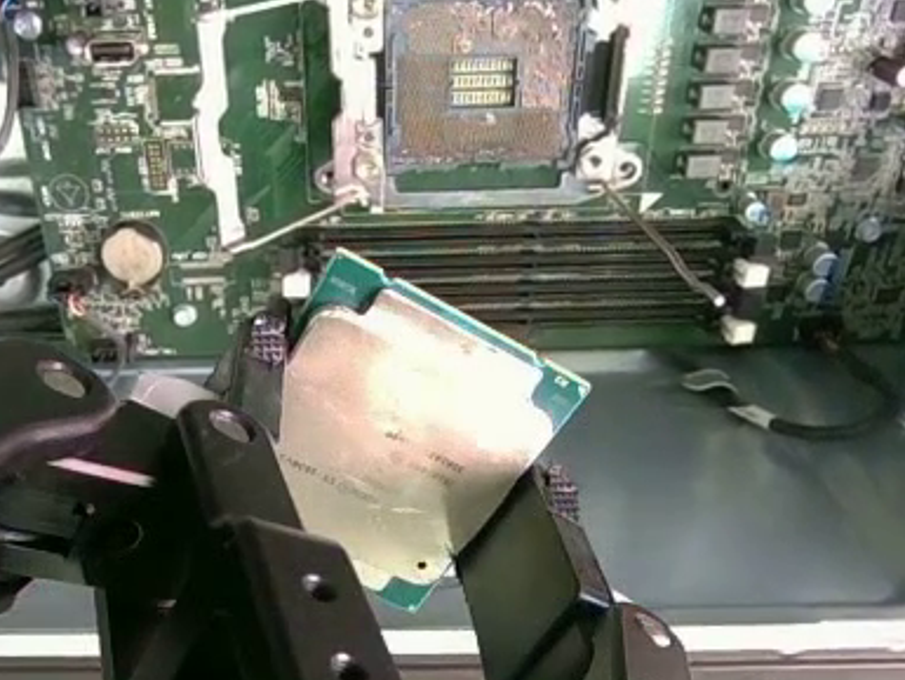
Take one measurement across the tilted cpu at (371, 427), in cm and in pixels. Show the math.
Actual size ≈ 4.2 cm
Edges: (282, 378), (502, 500)
Size in pixels = √((502 − 282)² + (500 − 378)²) = 252 px
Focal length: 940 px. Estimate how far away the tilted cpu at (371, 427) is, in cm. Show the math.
Depth = focal length × actual size ÷ size in pixels = 940 × 4.2 ÷ 252 = 15.7 cm
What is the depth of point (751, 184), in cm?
29.4
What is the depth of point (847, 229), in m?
0.303
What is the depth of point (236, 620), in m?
0.088
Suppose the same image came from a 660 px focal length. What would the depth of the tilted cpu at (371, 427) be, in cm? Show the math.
Depth = focal length × actual size ÷ size in pixels = 660 × 4.2 ÷ 252 = 11.0 cm
